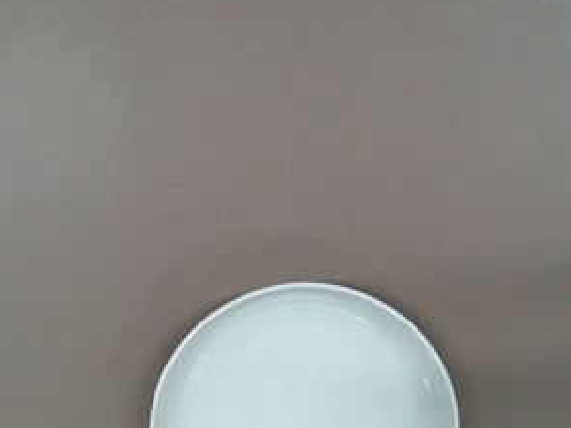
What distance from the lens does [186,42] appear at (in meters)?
0.483

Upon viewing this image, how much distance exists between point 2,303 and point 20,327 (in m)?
0.019

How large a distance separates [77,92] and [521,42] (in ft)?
0.932

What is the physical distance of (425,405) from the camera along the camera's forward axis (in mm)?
493

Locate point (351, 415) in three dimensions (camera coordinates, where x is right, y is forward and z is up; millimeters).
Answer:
(44, 498, -134)

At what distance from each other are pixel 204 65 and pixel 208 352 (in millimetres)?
184

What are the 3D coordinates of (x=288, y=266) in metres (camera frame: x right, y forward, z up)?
(0.002, 0.494, -0.035)

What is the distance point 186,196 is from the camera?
1.604 feet

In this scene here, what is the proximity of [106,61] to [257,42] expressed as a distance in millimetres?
96

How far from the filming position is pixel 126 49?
0.482 meters

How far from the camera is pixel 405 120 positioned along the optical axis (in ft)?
1.607

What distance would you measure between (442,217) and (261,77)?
148 millimetres

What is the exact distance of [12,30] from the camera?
47.9 centimetres

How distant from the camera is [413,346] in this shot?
0.487m

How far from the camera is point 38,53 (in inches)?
18.93

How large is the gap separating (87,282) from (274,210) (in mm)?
131

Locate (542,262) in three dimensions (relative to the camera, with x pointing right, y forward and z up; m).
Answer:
(0.169, 0.498, -0.033)

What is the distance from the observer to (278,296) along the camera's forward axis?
485 mm
